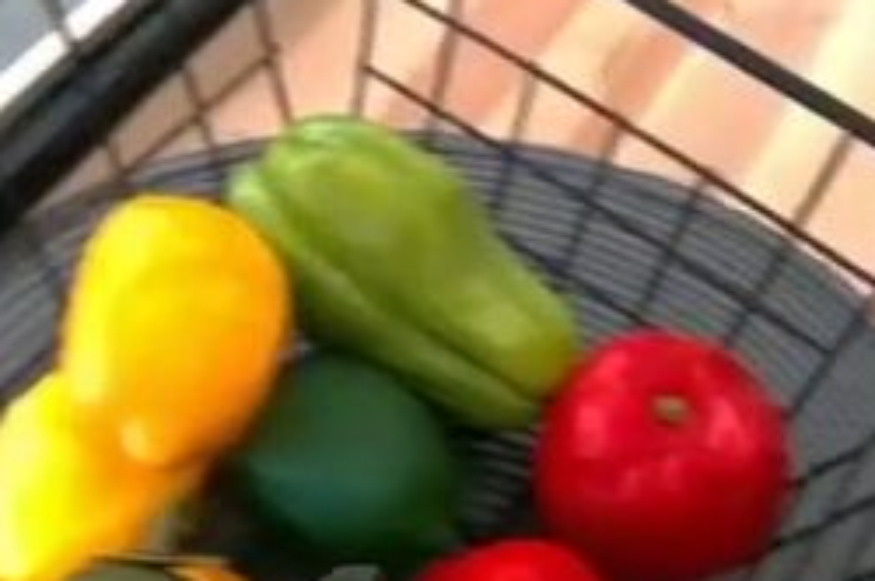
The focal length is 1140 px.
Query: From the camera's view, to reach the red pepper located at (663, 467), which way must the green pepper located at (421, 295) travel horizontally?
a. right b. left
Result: a. right
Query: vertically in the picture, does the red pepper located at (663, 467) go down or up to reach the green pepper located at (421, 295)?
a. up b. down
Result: a. up
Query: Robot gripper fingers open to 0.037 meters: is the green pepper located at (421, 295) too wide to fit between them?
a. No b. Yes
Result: b. Yes
